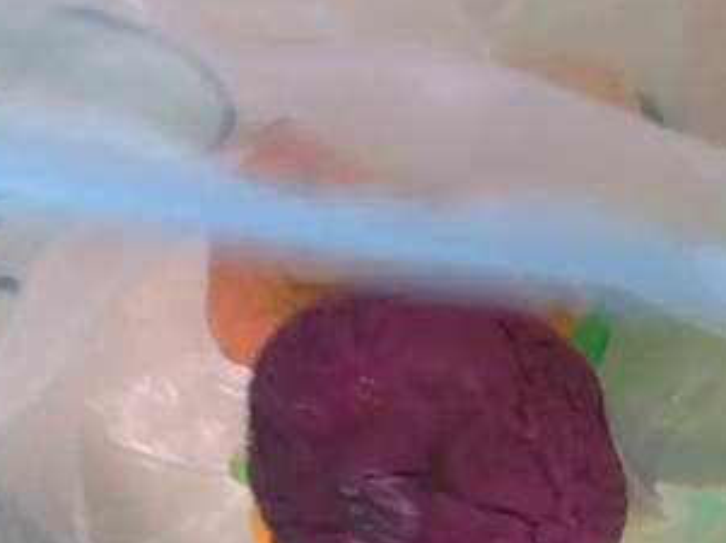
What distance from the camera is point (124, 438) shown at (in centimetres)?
40.7

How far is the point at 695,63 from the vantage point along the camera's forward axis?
300mm

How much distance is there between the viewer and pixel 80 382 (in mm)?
415

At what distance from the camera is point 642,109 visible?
306 millimetres

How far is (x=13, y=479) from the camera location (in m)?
0.422

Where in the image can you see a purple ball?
[432,466]

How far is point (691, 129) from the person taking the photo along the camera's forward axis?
29.9cm
